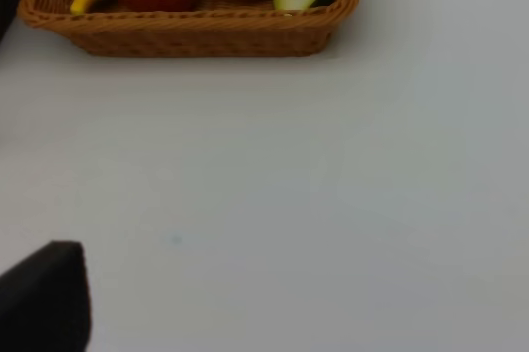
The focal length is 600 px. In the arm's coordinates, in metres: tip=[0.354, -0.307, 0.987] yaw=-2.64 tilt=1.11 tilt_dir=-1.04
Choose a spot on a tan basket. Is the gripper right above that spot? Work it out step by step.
Tan basket: at (191, 37)
Spot straight below the gripper: below the image
Gap right in the image: about -0.117 m
Gap up in the image: about 0.338 m
Image right, in the arm's axes = (cos(yaw), sin(yaw)) = (cos(-2.64), sin(-2.64)) = (-0.877, -0.481)
Image up, in the arm's axes = (-sin(yaw), cos(yaw)) = (0.481, -0.877)
Move = gap right * image right + gap up * image up = -0.117 * (-0.877, -0.481) + 0.338 * (0.481, -0.877) = (0.265, -0.240) m
New position = tip + move = (0.354, -0.307) + (0.265, -0.240) = (0.619, -0.547) m
Distance to move = sqrt(0.265^2 + (-0.240)^2) = 0.358 m
Lined up (within 0.02 m)? 0.358 >= 0.02, so no
